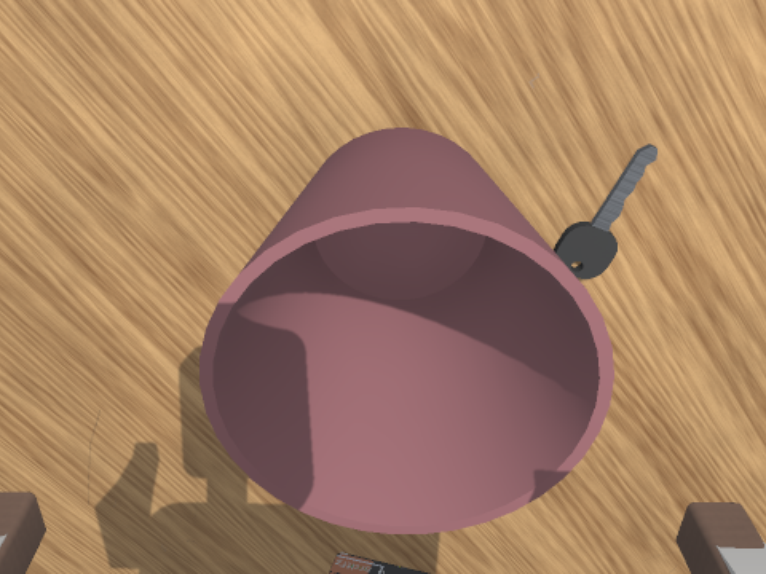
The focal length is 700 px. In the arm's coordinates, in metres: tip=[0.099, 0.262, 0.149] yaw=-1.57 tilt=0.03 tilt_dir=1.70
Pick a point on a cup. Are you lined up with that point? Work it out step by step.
Cup: at (406, 346)
Spot straight below the gripper: (375, 189)
Gap right in the image ≈ 0.011 m
Gap up in the image ≈ -0.044 m
Image right, in the arm's axes = (cos(yaw), sin(yaw)) = (cos(-1.57), sin(-1.57)) = (0.001, -1.000)
Image up, in the arm's axes = (-sin(yaw), cos(yaw)) = (1.000, 0.001)
Move = gap right × image right + gap up × image up = 0.011 × (0.001, -1.000) + (-0.044) × (1.000, 0.001) = (-0.044, -0.011) m
New position = tip + move = (0.099, 0.262) + (-0.044, -0.011) = (0.055, 0.251) m
Length of the move = √((-0.044)² + (-0.011)²) = 0.045 m
Lined up (within 0.02 m)? 0.045 ≥ 0.02, so no
